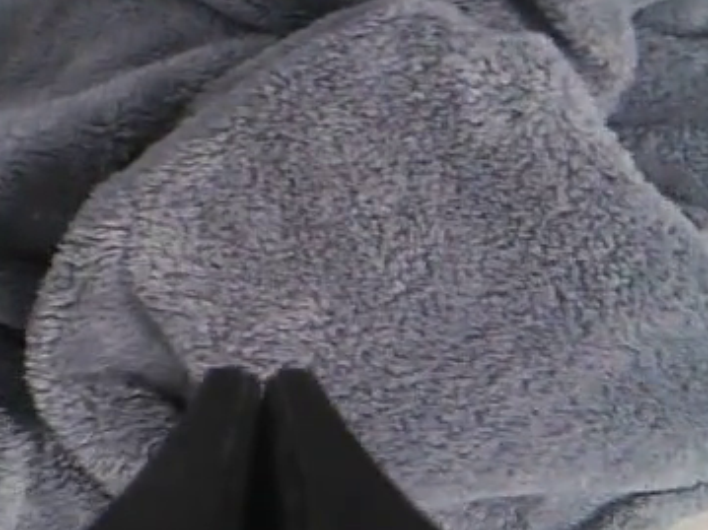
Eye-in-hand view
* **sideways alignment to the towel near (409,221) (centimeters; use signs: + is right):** +3.3
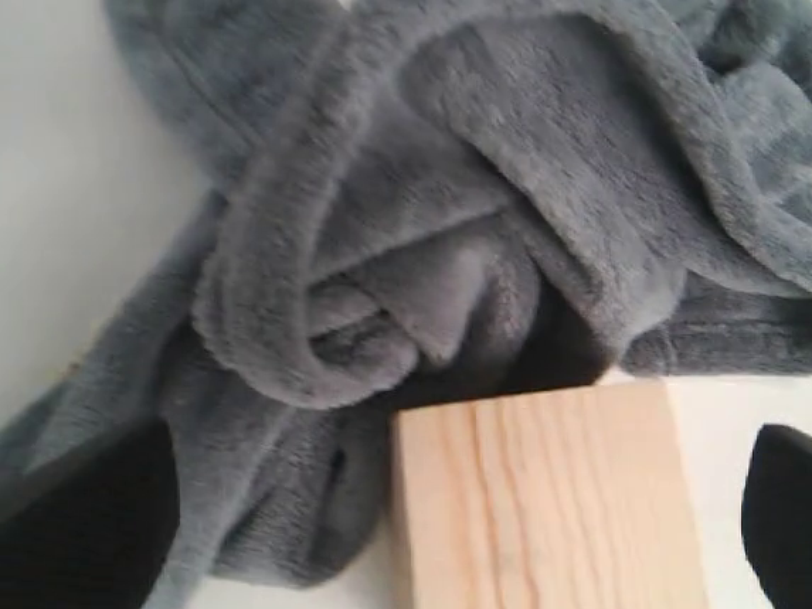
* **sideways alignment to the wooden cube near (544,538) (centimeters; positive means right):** +2.3
